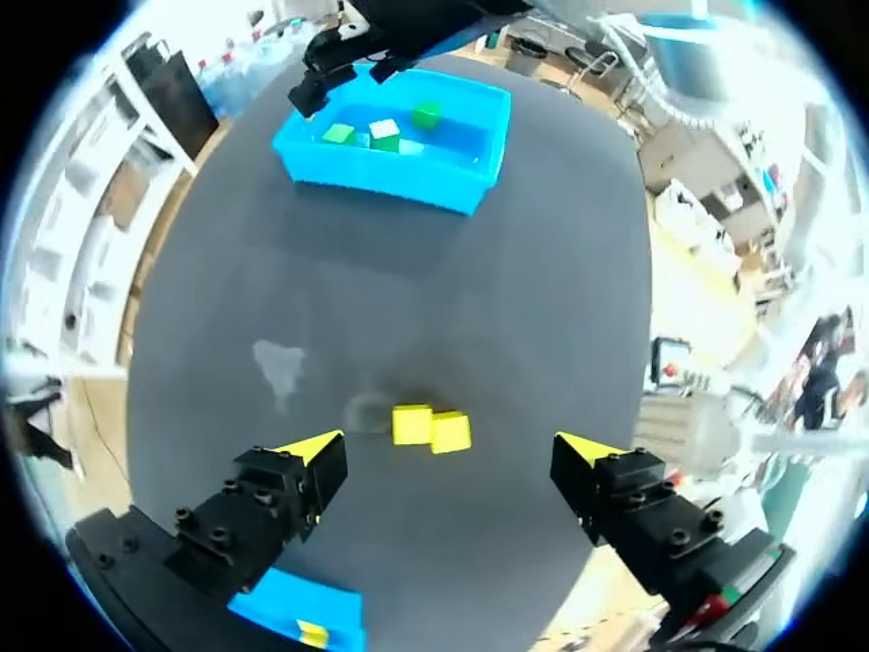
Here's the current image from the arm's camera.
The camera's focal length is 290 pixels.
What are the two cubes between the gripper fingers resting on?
A dark grey tabletop
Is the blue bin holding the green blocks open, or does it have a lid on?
Open, with no lid
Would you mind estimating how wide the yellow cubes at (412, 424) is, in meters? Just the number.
0.033
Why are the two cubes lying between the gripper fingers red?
They aren't red, they're yellow
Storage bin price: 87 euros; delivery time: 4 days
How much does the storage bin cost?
87 euros
